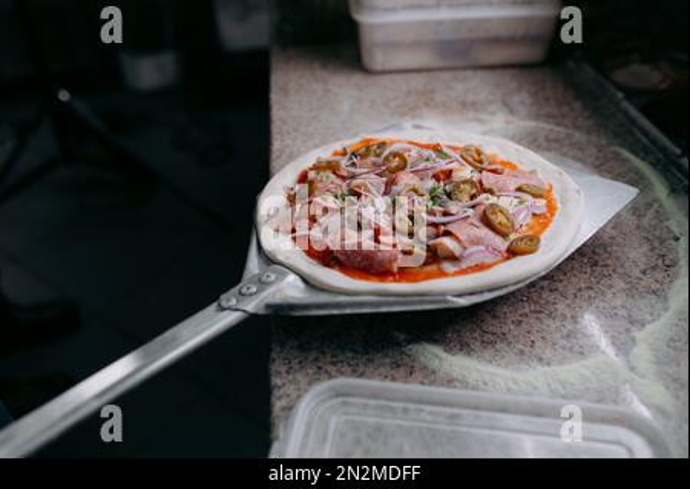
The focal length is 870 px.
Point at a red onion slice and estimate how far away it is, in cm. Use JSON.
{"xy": [479, 256], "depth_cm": 81.9}
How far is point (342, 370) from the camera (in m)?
0.777
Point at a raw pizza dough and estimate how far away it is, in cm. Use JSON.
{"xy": [453, 282], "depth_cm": 78.5}
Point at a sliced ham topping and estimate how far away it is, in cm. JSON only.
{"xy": [509, 180], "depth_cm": 92.1}
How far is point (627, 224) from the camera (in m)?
0.941
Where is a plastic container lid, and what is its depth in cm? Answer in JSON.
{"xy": [454, 425], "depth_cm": 72.7}
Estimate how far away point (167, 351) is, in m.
0.708
